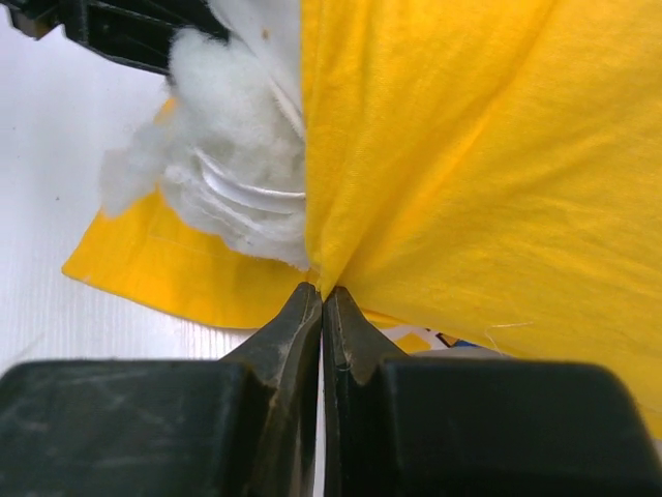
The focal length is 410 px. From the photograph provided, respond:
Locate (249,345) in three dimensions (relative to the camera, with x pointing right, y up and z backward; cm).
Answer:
(-1.7, -2.2, -8.9)

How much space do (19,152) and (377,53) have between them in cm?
32.7

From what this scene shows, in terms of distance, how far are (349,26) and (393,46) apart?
0.55 inches

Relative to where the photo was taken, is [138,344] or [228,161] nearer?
[228,161]

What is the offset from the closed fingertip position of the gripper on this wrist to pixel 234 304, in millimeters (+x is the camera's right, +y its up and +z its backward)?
(-59, -20, -117)

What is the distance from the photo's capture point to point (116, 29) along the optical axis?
169 mm

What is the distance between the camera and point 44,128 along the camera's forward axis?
0.324m

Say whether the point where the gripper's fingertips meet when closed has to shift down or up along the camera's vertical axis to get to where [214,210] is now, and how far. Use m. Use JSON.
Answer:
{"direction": "up", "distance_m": 0.033}

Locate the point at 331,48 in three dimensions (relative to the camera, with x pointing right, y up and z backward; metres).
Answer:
(0.001, 0.056, -0.115)

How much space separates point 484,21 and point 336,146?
60 millimetres

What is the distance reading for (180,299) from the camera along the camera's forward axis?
0.269 m

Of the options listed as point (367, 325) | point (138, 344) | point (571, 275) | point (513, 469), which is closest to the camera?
point (513, 469)

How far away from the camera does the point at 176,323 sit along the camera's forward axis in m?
0.265

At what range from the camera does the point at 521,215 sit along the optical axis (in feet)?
0.472

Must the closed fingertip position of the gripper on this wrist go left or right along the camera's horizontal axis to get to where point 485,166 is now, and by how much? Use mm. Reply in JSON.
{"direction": "right", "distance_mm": 56}

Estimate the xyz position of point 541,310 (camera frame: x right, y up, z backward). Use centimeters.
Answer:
(7.8, -2.4, -14.7)

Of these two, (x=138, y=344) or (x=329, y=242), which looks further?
(x=138, y=344)

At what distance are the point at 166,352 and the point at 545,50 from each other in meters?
0.253

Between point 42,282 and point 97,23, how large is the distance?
0.193 m

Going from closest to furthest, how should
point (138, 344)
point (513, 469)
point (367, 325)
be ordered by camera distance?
point (513, 469), point (367, 325), point (138, 344)

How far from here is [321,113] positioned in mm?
119

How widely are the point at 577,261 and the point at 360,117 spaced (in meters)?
0.093

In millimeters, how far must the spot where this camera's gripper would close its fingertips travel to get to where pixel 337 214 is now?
39

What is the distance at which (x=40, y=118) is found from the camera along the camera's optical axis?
0.328 metres

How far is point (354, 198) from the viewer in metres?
0.121

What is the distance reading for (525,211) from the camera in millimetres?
144

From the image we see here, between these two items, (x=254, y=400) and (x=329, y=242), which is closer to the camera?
(x=254, y=400)
